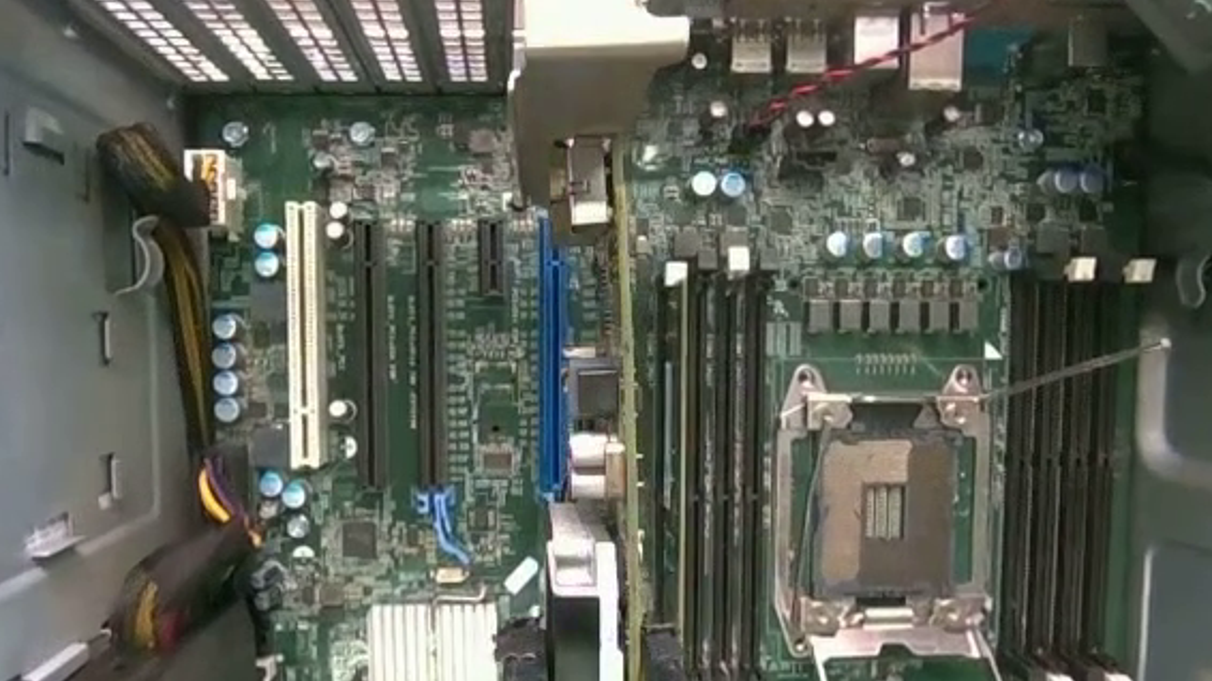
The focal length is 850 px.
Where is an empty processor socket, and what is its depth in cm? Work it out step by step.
Location: (885, 510)
Edges: (884, 392), (884, 643)
Apparent size = 643 - 392 = 251 px
Actual size ~ 8.6 cm
Depth = focal length * actual size / apparent size = 850 * 8.6 / 251 = 29.1 cm
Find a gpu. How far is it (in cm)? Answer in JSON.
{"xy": [581, 615], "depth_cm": 13.3}
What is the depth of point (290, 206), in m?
0.267
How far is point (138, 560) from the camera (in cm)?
24.3
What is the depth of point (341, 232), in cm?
27.1
